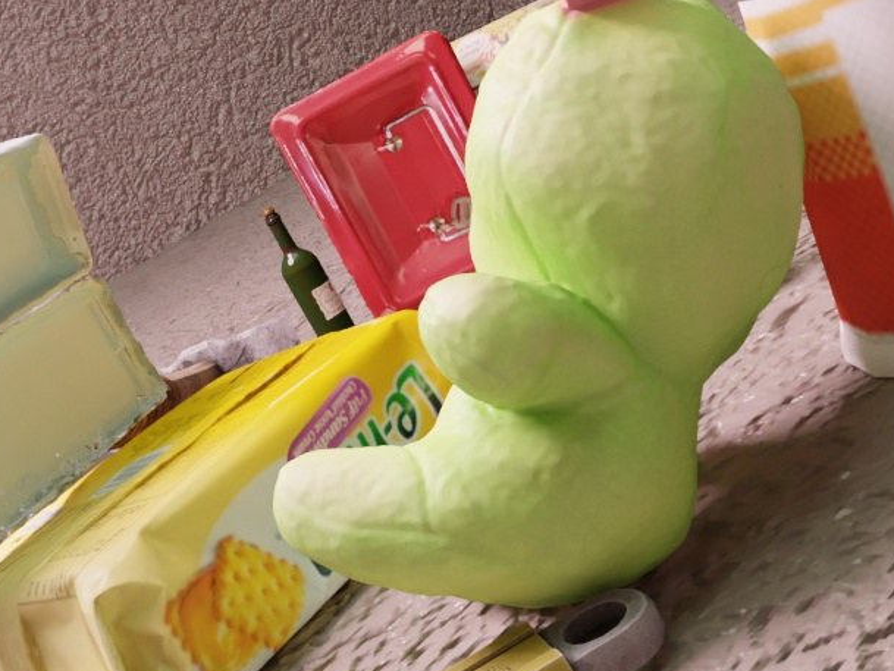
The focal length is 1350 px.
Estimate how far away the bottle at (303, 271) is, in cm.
84.2
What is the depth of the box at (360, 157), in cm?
85.9
